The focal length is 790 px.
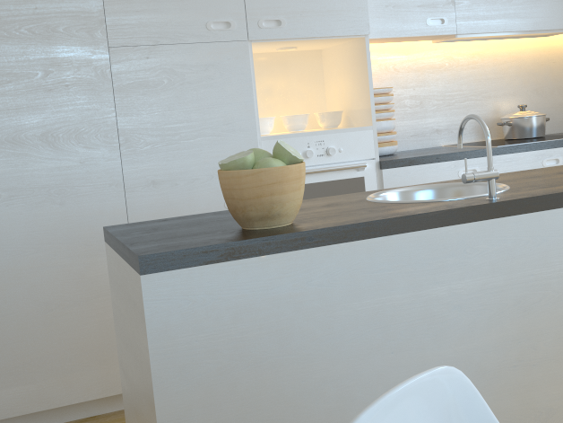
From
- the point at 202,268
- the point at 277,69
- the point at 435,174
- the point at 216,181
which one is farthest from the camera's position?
the point at 277,69

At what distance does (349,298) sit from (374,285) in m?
0.07

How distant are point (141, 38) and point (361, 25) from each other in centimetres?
102

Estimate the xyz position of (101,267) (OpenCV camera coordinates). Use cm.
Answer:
(-74, 23, 339)

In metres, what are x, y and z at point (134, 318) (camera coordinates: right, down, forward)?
(-0.33, 0.24, 1.81)

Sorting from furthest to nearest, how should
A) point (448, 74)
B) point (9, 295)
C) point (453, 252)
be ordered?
point (448, 74), point (9, 295), point (453, 252)

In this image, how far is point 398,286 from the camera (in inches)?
71.7

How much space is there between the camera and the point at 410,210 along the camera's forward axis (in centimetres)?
189

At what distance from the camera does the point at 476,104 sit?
15.0 feet

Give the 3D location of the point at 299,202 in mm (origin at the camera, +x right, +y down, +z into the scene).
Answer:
(43, -21, 1844)

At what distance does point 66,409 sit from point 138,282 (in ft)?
6.67

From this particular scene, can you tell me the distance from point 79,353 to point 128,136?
3.02 ft

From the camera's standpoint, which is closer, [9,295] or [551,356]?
[551,356]

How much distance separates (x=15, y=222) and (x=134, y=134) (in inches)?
23.1

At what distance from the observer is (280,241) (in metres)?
1.72

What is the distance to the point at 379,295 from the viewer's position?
1.81m

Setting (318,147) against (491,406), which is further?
(318,147)

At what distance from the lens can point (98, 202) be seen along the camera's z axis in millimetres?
3361

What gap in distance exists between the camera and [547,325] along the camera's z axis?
77.5 inches

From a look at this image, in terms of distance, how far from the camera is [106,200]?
11.1ft

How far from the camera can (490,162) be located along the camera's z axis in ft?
6.38

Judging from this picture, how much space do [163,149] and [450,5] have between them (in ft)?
5.61
